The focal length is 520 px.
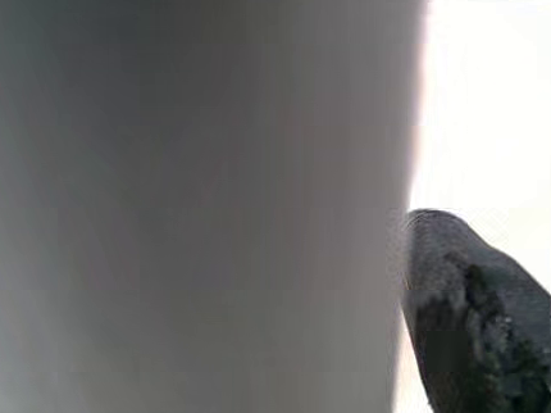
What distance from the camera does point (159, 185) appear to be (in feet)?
0.144

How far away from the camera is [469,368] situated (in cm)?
6.6

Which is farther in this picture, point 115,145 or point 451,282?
point 451,282

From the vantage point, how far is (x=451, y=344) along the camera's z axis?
0.069 meters

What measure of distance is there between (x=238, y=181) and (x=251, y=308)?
0.013 m

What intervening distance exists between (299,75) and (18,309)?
36 millimetres

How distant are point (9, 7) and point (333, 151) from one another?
0.096ft

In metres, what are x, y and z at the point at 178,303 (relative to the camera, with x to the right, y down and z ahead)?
(-0.009, 0.009, 0.049)

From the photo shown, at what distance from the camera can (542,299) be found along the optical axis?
6.8 cm

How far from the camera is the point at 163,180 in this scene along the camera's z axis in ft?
0.144

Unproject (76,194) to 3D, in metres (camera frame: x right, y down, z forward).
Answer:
(-0.018, -0.001, 0.044)

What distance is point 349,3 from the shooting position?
5.8 cm

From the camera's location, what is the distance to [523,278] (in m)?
0.071

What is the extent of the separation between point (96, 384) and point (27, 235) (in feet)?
0.060

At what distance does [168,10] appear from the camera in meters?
0.039

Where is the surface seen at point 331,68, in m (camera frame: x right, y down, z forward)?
(0.004, -0.010, 0.040)

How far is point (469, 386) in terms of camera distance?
66 mm

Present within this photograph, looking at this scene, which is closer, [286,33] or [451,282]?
[286,33]

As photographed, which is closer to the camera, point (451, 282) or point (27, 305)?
point (27, 305)

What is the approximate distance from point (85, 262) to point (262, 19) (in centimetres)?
2.7
